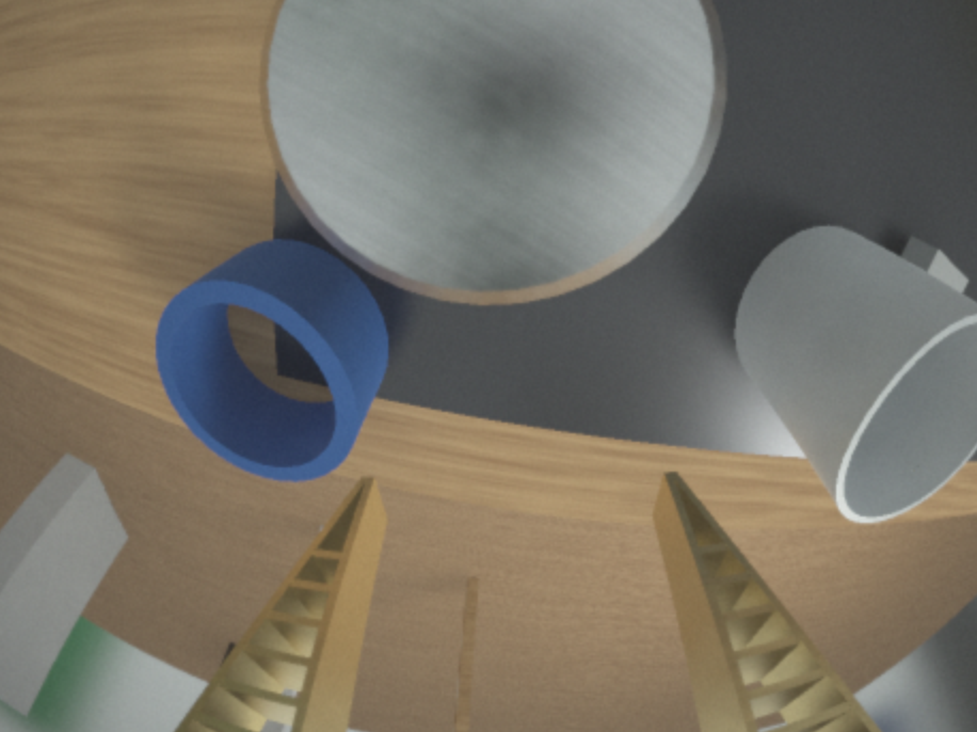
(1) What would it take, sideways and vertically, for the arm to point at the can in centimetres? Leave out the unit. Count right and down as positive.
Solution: -0.4, -9.3
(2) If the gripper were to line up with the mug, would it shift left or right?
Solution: right
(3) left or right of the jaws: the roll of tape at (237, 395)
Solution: left
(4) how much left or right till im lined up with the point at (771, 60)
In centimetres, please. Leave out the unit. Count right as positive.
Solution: 10.1
